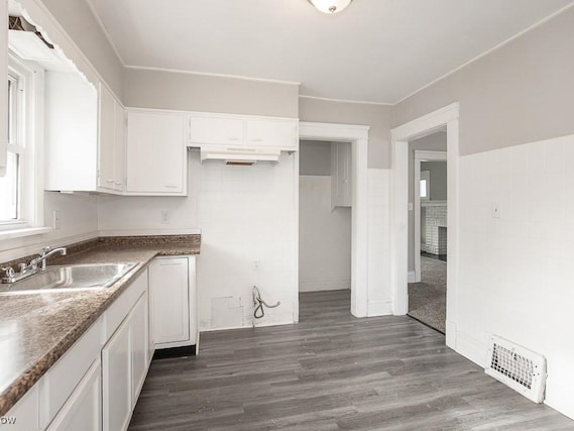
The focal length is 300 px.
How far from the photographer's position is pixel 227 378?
234cm

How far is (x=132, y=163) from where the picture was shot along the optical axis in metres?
2.83

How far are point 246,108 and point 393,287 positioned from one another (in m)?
2.72

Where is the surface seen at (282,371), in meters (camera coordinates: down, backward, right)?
(1.26, -2.45, -0.03)

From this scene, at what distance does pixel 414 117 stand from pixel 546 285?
2.10 metres

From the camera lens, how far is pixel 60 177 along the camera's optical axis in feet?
6.71

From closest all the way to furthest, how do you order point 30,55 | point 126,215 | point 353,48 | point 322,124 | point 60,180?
point 30,55
point 60,180
point 353,48
point 126,215
point 322,124

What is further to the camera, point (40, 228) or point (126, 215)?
point (126, 215)

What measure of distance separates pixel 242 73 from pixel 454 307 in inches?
120

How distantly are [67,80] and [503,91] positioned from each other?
10.6 ft

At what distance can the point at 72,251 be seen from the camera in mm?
2326

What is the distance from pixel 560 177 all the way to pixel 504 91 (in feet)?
2.70

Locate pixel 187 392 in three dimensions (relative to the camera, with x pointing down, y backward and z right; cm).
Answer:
(126, -216, -71)

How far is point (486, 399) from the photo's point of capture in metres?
2.15

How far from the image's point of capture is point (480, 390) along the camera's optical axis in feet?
7.40

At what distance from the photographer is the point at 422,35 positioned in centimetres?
234

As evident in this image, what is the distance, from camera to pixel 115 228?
3.01 metres

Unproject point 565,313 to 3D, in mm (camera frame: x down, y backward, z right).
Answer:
(638, -2014, 1812)

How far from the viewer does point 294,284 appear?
342 centimetres

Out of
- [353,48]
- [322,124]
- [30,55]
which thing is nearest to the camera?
[30,55]

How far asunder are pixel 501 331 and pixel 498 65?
2127mm

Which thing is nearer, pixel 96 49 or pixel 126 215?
pixel 96 49

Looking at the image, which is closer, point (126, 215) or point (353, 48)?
point (353, 48)
